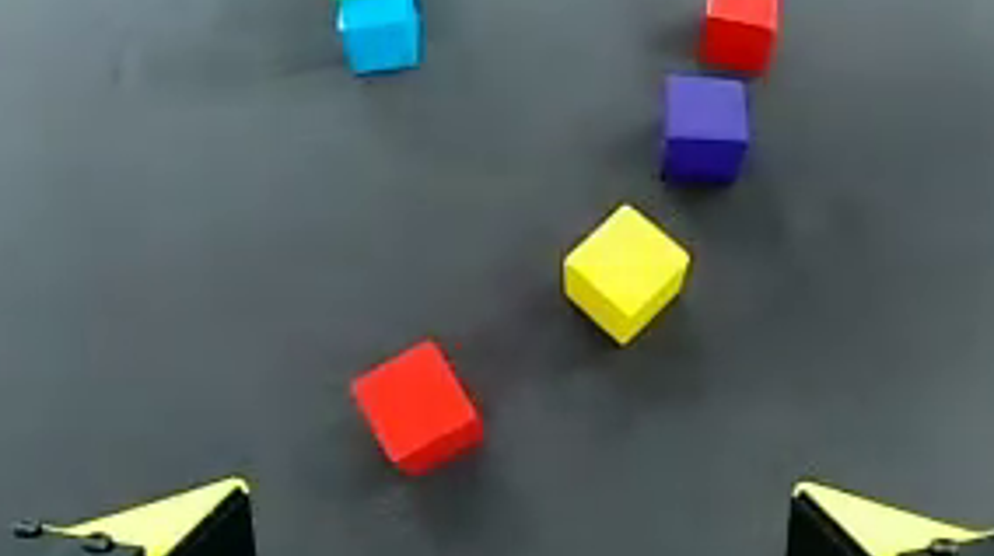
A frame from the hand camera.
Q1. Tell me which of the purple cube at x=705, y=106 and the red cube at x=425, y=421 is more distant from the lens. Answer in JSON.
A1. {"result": "purple cube"}

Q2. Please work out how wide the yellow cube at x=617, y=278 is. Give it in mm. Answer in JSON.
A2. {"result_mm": 36}

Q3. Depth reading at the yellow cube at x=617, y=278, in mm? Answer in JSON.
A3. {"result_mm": 239}

